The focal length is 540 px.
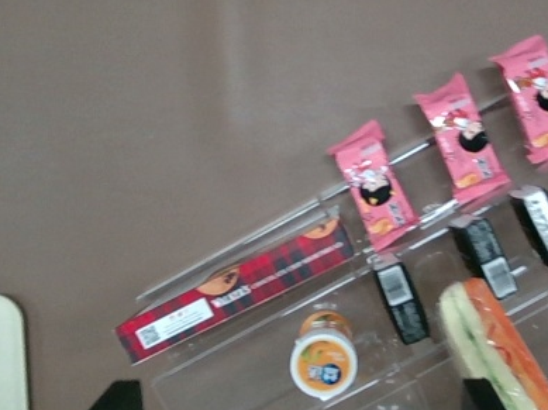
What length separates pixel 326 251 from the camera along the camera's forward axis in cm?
50.3

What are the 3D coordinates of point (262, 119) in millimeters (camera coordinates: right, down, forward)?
(-12, -97, 619)

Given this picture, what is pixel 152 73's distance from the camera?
0.63 meters

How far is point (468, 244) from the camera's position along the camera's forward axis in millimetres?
456

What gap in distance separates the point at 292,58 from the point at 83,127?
0.823ft

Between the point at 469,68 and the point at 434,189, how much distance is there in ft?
0.47

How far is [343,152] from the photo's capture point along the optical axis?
0.54 m

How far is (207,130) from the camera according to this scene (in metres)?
0.63

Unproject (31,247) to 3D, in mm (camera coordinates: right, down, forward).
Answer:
(-277, 48, 663)

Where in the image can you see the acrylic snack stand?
[428, 386]

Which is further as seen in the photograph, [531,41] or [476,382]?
[531,41]

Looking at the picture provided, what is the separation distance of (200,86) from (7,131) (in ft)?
0.75

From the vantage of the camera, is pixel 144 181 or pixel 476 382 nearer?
pixel 476 382

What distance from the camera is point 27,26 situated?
0.65 meters

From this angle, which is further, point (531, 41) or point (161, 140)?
point (161, 140)

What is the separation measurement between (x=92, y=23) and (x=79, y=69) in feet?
0.18

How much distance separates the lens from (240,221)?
0.63 m

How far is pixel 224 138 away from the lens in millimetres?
626
